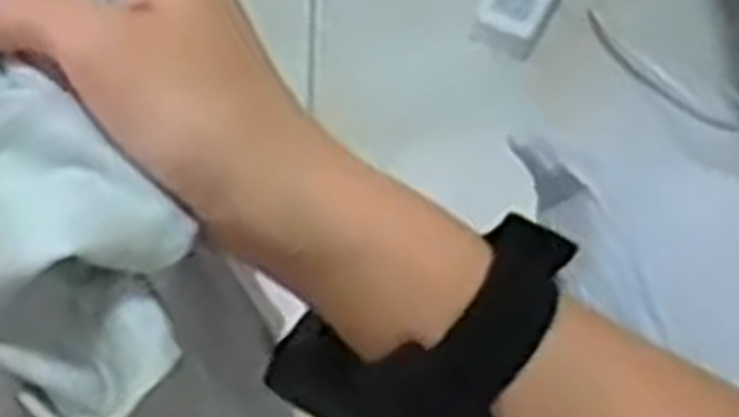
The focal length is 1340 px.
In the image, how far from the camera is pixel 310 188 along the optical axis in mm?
353

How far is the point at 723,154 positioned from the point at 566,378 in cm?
84.9

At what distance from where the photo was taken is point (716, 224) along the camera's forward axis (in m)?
1.225

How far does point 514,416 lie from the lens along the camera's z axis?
0.365m

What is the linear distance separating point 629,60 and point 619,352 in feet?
2.820

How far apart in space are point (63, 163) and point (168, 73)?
36 mm

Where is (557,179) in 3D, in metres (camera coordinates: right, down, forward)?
(0.181, -0.029, 1.319)

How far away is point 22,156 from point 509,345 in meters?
0.144

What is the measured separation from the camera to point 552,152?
1291mm

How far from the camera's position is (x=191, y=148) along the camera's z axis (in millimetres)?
344

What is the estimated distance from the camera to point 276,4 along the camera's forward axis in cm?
125.4

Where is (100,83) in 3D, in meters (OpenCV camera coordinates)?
(-0.070, -0.032, 0.343)

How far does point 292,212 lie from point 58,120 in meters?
0.066

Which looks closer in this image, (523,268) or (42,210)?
(42,210)

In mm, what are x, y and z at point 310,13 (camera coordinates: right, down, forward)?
(-55, -184, 1256)

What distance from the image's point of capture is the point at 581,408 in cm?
35.8

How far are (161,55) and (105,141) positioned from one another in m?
0.027

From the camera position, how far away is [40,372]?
359 millimetres

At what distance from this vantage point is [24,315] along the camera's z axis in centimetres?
36.1
